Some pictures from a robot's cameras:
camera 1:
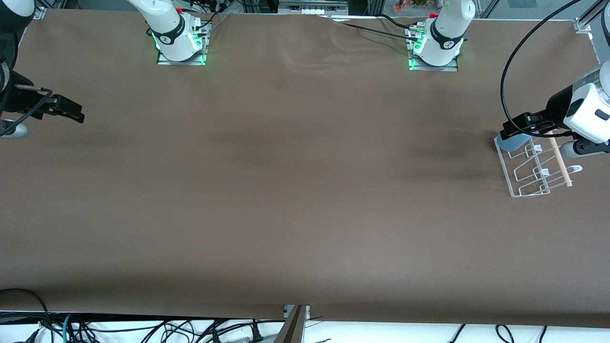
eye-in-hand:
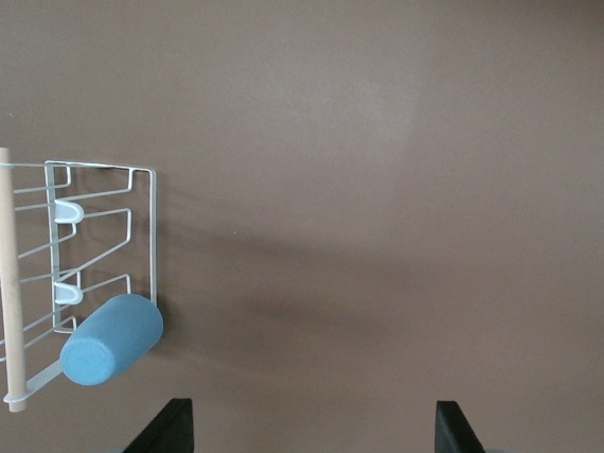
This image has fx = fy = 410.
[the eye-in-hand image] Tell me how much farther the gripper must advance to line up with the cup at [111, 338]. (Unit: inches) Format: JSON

{"result_in": 10.0}

